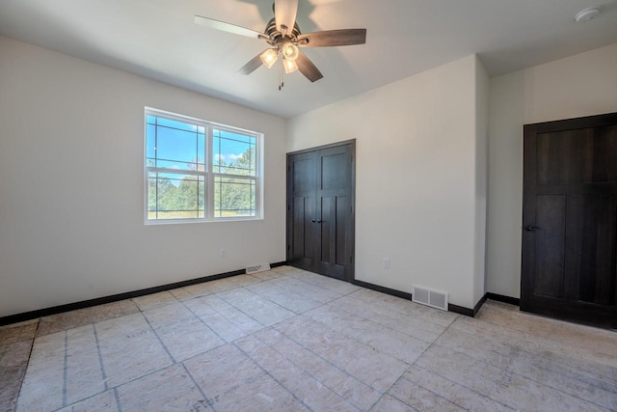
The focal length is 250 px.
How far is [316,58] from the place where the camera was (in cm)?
271

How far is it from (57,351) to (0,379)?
32cm

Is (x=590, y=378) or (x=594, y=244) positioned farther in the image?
(x=594, y=244)

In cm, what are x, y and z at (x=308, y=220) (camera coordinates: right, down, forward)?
(-1, 25, 443)

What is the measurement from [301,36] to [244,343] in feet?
8.28

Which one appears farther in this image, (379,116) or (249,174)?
(249,174)

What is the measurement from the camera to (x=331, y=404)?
1.51 meters

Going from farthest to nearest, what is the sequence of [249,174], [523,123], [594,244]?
[249,174]
[523,123]
[594,244]

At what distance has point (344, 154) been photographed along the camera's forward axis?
386 cm

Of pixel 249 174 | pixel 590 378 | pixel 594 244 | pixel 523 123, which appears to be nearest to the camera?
pixel 590 378

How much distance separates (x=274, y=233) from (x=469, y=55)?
3715 mm

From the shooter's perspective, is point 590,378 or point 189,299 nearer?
point 590,378

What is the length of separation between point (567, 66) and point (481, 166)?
134 cm

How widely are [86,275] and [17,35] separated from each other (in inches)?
96.7

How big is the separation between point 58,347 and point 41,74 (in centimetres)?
266

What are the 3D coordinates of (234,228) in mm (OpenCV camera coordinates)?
(-1202, 361, 4105)

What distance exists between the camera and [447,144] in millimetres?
2834

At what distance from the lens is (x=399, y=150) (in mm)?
3240

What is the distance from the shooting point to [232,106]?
4039 millimetres

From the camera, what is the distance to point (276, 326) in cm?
244

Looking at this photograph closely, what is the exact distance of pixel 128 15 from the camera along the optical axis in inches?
84.0

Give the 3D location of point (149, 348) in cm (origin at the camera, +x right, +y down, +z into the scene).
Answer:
(-130, 117, 207)

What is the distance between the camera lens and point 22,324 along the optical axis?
2432 millimetres
